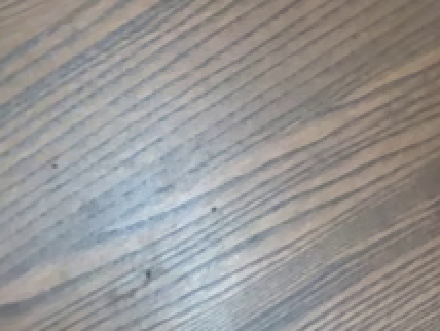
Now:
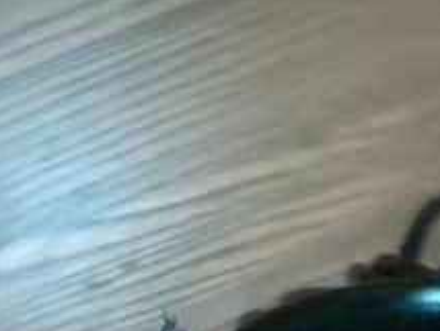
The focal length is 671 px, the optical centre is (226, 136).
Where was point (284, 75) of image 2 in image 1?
[287, 45]
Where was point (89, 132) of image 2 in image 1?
[90, 144]
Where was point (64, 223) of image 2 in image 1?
[79, 239]
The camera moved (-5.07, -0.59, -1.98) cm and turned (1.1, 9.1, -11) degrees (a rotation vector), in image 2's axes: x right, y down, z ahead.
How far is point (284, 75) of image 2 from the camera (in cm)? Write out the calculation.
Match in image 1: (287, 45)
Lens distortion: small
With the camera's turn undone = (287, 45) rotated by (-1.1, -9.1, 11) degrees = (196, 61)
Shift in x = 196 − 284 = -88 px
Pixels from centre = 196 − 226 = -30 px
Depth = (focal length × move right − pixels from centre × move ahead) ÷ shift = (671 × (-5.07) − (-30) × (-1.98)) ÷ (-88) = (-3401.97 − 59.4) ÷ (-88) = -3461.37 ÷ (-88) = 39.3 cm
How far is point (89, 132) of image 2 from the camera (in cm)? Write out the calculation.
Match in image 1: (90, 144)
Lens distortion: small
With the camera's turn undone = (90, 144) rotated by (-1.1, -9.1, 11) degrees = (-25, 120)
Shift in x = -25 − 89 = -114 px
Pixels from centre = -25 − 226 = -251 px
Depth = (focal length × move right − pixels from centre × move ahead) ÷ shift = (671 × (-5.07) − (-251) × (-1.98)) ÷ (-114) = (-3401.97 − 496.98) ÷ (-114) = -3898.95 ÷ (-114) = 34.2 cm
